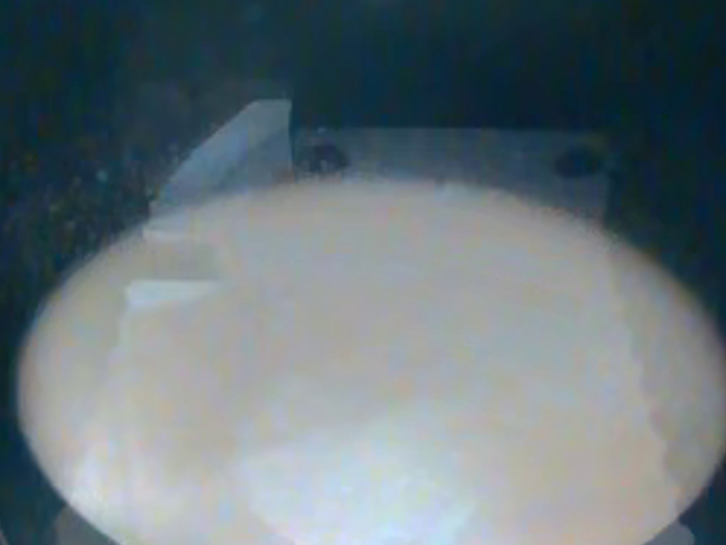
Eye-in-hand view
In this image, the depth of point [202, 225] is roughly 7 cm.
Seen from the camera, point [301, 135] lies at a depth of 6 cm.
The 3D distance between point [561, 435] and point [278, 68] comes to 4 cm.
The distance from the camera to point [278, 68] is 6 cm.
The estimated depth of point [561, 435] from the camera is 8 cm.
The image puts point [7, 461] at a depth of 8 cm.
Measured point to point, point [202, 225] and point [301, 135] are 1 cm apart.
